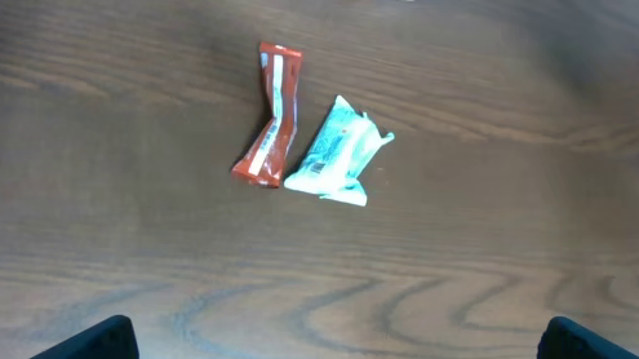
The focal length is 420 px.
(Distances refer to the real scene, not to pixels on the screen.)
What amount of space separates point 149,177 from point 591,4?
29.10 inches

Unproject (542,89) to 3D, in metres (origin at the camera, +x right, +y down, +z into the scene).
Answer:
(0.328, -0.132, 0.602)

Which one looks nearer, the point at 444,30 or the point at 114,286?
the point at 114,286

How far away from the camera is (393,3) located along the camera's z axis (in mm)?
562

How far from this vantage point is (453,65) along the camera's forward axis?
56.5 centimetres

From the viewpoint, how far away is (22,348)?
35.5 cm

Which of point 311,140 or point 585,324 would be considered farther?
point 585,324

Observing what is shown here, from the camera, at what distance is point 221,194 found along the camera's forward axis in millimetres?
434

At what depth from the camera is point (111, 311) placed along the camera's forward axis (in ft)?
1.25

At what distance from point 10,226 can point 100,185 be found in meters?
0.08

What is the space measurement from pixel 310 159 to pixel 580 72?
1.566 ft

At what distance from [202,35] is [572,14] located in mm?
582

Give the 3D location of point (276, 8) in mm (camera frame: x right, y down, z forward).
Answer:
(-50, -204, 508)

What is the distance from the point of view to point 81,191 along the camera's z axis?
0.40 meters

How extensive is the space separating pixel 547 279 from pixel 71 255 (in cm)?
53.8

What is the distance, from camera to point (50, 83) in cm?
41.6

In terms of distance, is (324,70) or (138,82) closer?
(138,82)

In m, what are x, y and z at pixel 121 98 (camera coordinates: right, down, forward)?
(-0.198, -0.081, 0.431)

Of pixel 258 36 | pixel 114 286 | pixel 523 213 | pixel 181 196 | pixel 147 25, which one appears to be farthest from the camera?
pixel 523 213

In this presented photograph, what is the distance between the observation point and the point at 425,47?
22.00 inches

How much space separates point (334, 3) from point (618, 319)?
1.849 feet

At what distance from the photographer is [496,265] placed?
1.655 feet

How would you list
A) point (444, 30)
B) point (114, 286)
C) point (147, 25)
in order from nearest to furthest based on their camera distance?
point (114, 286)
point (147, 25)
point (444, 30)
